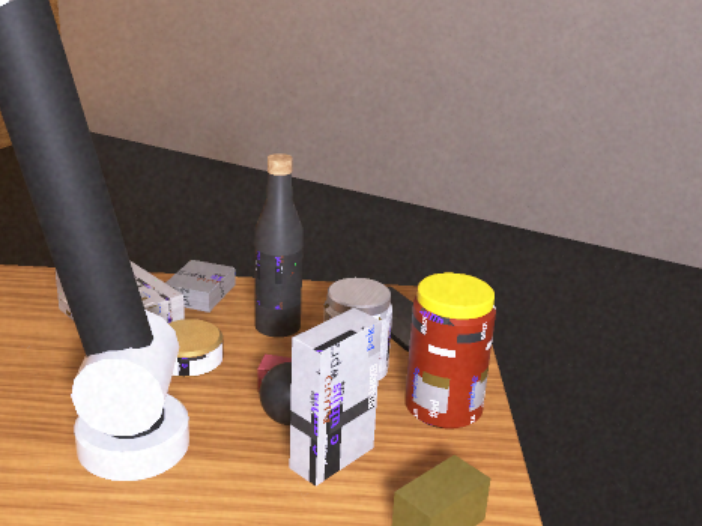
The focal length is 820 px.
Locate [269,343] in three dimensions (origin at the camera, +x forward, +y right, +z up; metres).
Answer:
(1.034, -0.103, -0.101)

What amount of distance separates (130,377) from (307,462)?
19.0 cm

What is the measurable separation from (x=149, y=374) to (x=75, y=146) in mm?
219

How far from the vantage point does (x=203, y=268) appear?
3.772 feet

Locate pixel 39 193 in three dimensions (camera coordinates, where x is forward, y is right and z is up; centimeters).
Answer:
(68.3, -26.7, 6.0)

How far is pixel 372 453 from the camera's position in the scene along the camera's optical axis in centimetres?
85.3

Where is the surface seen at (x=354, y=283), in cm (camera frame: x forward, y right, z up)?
(96.2, 0.3, -2.4)

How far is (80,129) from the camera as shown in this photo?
0.679m

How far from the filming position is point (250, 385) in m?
0.949

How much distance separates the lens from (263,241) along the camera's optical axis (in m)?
0.996

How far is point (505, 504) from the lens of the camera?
0.799 metres

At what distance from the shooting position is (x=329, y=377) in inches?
29.93

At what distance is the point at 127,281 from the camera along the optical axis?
0.742 meters

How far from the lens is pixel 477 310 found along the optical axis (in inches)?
32.98

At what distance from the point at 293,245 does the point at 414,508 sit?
15.16 inches
